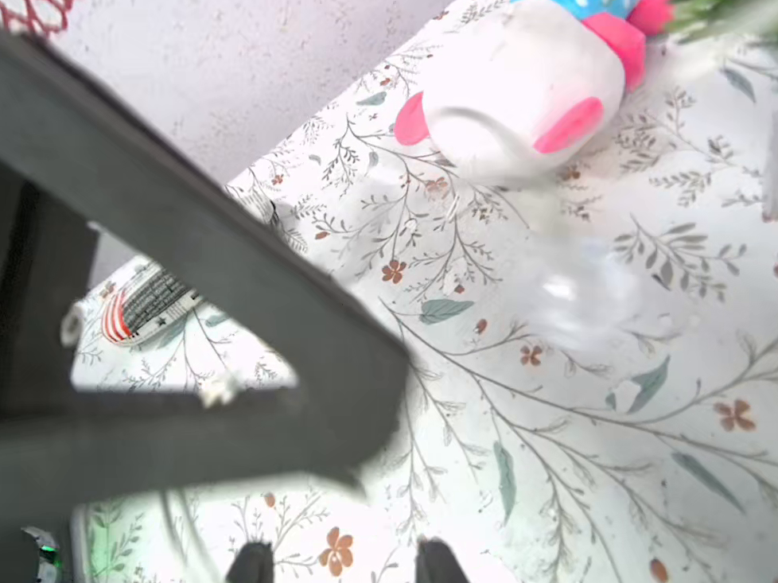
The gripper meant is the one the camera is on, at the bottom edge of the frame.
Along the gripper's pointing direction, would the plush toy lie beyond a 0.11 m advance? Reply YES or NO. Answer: YES
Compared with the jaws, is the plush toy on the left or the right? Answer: right
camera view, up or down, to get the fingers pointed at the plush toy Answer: up
